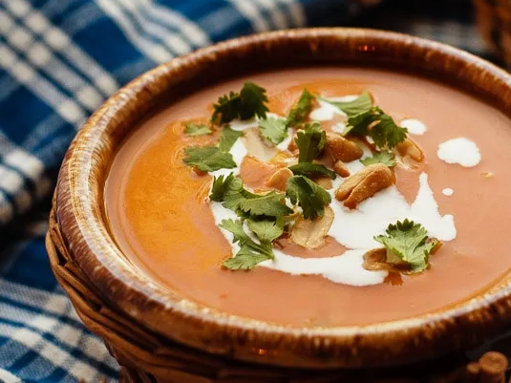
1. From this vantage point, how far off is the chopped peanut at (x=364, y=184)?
~353 millimetres
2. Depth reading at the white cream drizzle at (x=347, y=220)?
~350 millimetres
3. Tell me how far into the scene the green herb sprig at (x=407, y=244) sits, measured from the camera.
~340 millimetres
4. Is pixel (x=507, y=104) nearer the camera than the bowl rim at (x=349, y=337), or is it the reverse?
the bowl rim at (x=349, y=337)
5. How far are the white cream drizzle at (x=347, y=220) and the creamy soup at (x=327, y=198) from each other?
~7 millimetres
